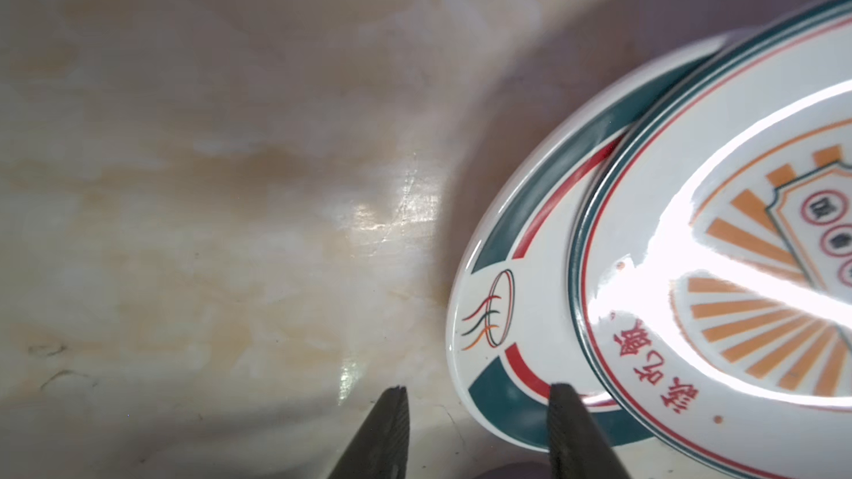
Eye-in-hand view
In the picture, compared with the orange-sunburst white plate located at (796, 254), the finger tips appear lower.
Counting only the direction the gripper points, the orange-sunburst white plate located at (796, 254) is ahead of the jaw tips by 4 centimetres.
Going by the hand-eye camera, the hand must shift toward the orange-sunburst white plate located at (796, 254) up.
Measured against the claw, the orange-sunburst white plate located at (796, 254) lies right.
